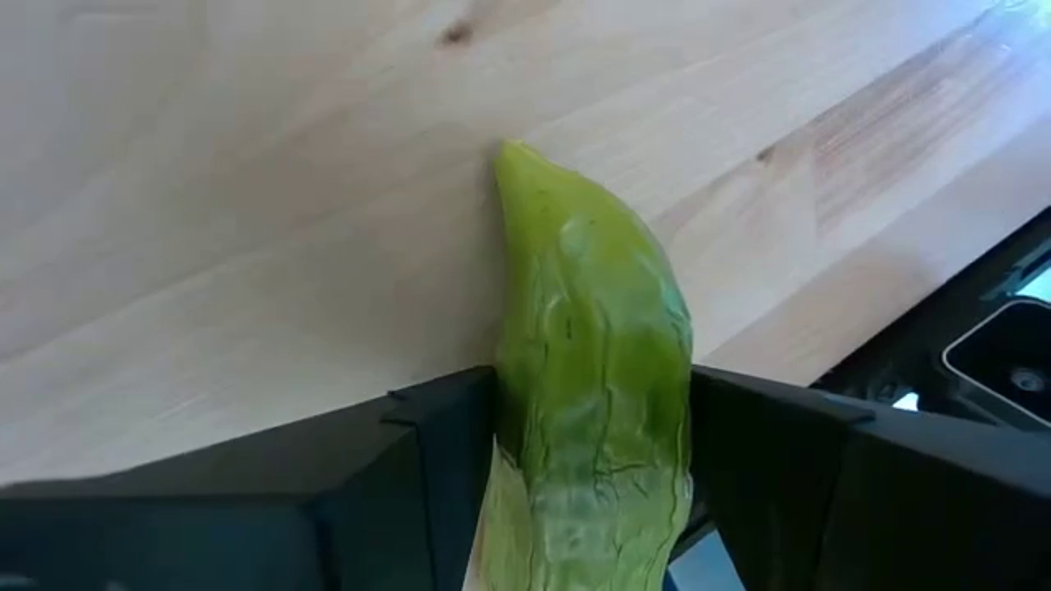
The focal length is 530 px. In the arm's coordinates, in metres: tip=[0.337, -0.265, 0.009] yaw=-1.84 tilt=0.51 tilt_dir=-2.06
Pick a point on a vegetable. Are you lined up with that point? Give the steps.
Vegetable: pixel (583, 361)
Where the gripper would land: (579, 394)
Gap right in the image ≈ -0.009 m
Gap up in the image ≈ 0.019 m
Image right, in the arm's axes = (cos(yaw), sin(yaw)) = (cos(-1.84), sin(-1.84)) = (-0.266, -0.964)
Image up, in the arm's axes = (-sin(yaw), cos(yaw)) = (0.964, -0.266)
Move = gap right × image right + gap up × image up = -0.009 × (-0.266, -0.964) + 0.019 × (0.964, -0.266) = (0.021, 0.004) m
Goal = tip + move = (0.337, -0.265) + (0.021, 0.004) = (0.358, -0.261) m
Length of the move = √(0.021² + 0.004²) = 0.021 m
Lined up (within 0.02 m)? 0.021 ≥ 0.02, so no
